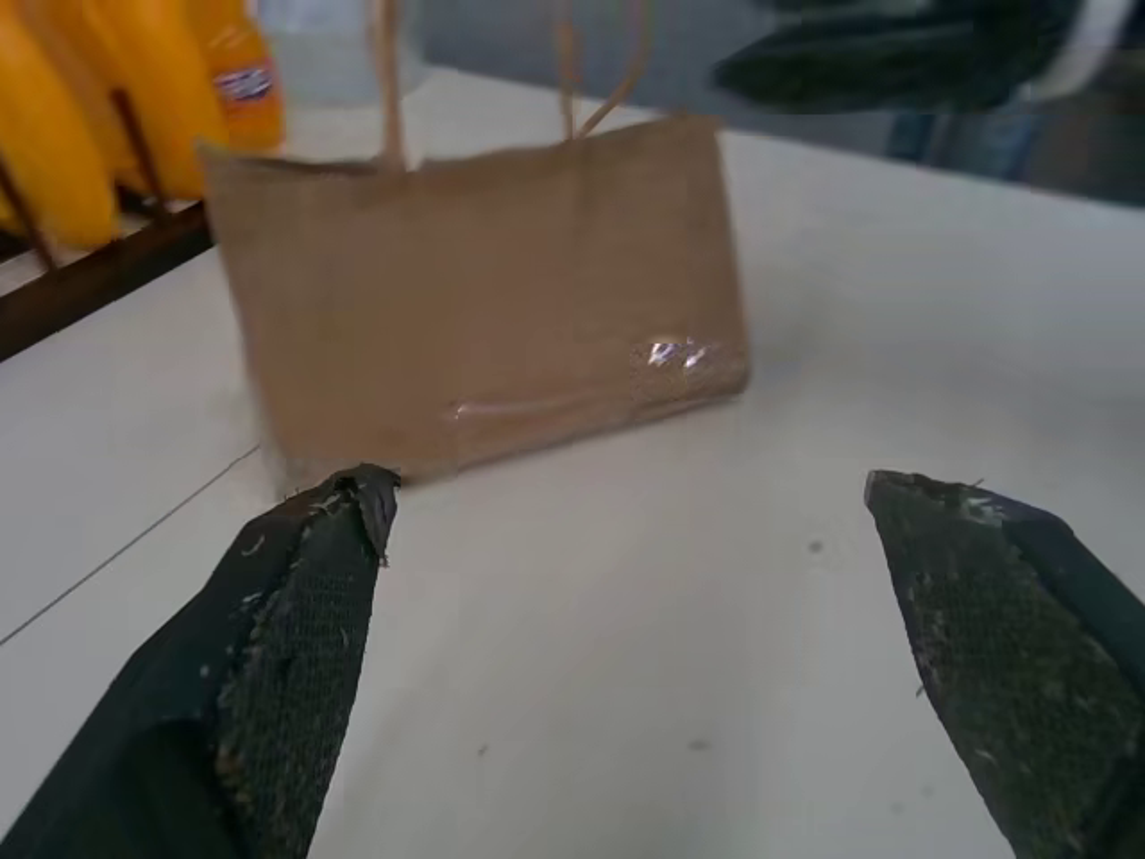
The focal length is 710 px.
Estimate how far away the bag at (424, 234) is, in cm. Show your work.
Actual size ≈ 20.6 cm
Edge pixels: (229, 284), (721, 159)
Size in pixels = √((721 − 229)² + (284 − 159)²) = 508 px
Depth = focal length × actual size / size in pixels = 710 × 20.6 / 508 = 28.8 cm
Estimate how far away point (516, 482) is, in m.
0.289
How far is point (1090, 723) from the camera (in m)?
0.061
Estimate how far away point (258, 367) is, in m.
0.265
